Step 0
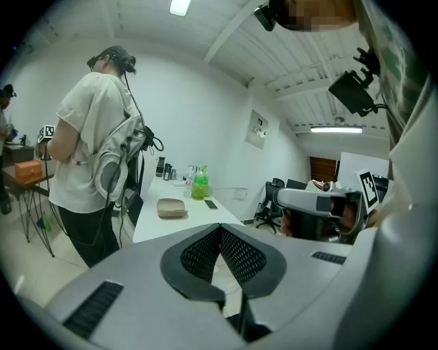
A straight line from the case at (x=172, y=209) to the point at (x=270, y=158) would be 6.8ft long.
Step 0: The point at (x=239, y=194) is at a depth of 5.9ft.
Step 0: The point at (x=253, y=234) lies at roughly 0.3ft from the camera.
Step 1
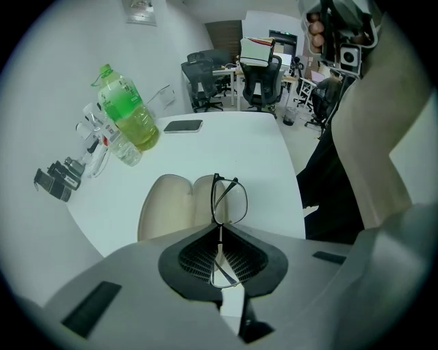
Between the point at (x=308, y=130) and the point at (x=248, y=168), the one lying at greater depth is the point at (x=308, y=130).
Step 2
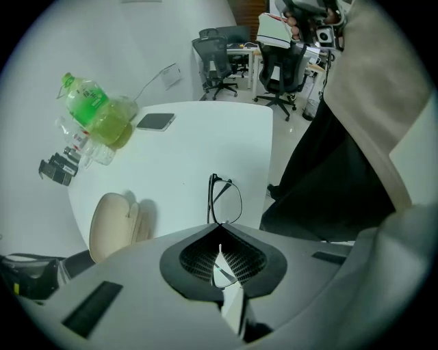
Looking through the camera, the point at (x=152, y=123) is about 0.9ft away.
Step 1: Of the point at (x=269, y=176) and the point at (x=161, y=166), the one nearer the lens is the point at (x=269, y=176).
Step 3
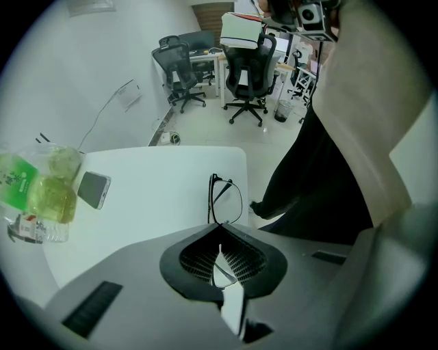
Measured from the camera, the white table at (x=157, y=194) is 0.5ft away.
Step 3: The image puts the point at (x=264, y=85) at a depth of 2.8ft.
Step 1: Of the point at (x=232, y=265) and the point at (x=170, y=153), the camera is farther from the point at (x=170, y=153).
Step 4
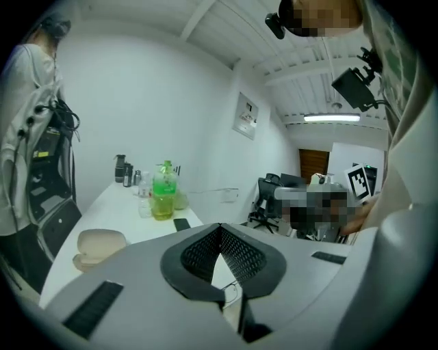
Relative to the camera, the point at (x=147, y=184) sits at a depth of 1.4ft.
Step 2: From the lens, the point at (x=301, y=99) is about 4.7ft away.
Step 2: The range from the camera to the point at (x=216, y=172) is 0.6ft.
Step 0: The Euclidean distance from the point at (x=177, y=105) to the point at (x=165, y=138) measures 1.6ft.
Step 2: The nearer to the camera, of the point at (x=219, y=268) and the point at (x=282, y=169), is the point at (x=219, y=268).
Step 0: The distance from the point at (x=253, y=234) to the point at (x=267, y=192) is 7.6ft.
